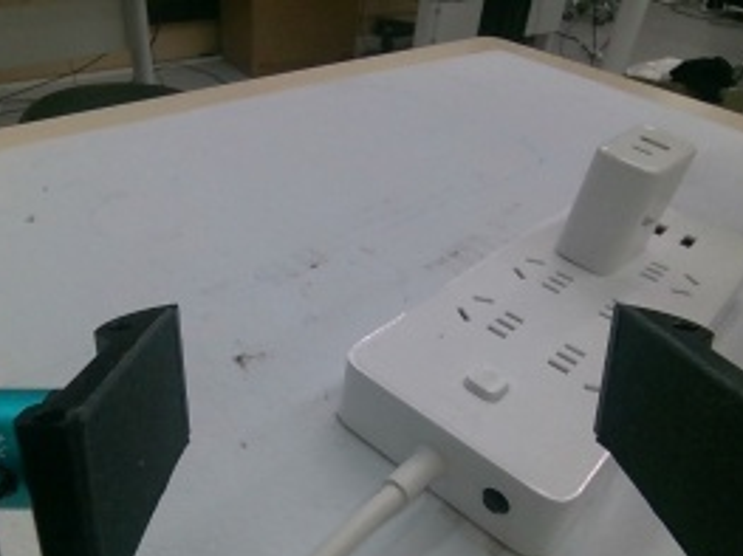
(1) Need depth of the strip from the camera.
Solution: It's roughly 21 cm from the lens.
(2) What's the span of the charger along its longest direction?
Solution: 6 cm.
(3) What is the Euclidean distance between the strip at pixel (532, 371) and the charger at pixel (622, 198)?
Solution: About 9 cm apart.
